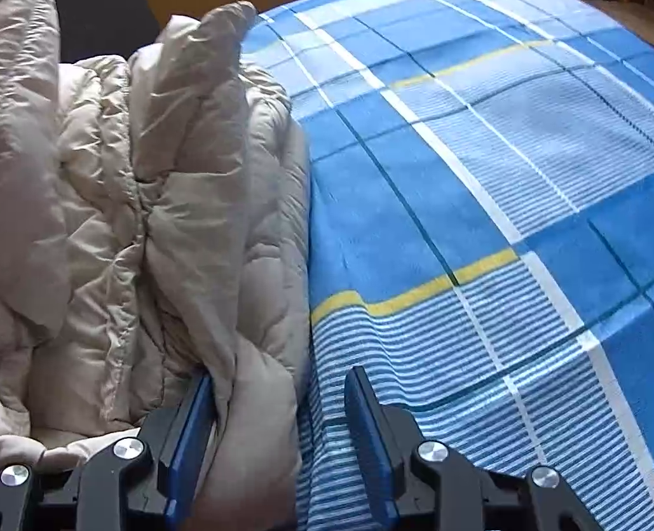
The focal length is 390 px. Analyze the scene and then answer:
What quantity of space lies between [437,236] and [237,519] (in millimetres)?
144

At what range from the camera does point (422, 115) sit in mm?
231

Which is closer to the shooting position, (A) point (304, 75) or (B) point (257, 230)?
(B) point (257, 230)

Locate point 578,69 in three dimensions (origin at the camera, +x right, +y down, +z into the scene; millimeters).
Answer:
(196, -149, 225)

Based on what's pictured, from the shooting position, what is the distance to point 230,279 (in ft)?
0.395

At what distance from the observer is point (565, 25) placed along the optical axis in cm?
26.4

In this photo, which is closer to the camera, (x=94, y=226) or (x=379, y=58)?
(x=94, y=226)

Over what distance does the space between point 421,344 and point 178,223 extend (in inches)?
4.01

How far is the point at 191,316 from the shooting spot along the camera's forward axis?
11.3 cm

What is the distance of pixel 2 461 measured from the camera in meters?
0.065

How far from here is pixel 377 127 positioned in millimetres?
234

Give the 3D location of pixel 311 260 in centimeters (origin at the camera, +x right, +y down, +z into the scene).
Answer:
(-0.7, -0.2, 17.7)

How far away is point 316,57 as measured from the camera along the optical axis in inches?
12.27

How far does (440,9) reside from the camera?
322mm

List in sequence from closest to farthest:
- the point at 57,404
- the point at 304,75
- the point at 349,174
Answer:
1. the point at 57,404
2. the point at 349,174
3. the point at 304,75

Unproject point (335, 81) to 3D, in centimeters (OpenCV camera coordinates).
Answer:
(1.0, -14.2, 27.9)

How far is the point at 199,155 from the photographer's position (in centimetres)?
12.4

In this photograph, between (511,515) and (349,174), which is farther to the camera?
(349,174)

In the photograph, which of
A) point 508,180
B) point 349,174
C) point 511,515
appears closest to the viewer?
point 511,515

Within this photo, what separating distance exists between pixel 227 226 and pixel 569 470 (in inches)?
5.82

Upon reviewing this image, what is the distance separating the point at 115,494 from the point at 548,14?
1.485 ft

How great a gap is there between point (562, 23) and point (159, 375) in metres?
0.418

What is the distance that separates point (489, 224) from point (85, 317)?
0.571ft
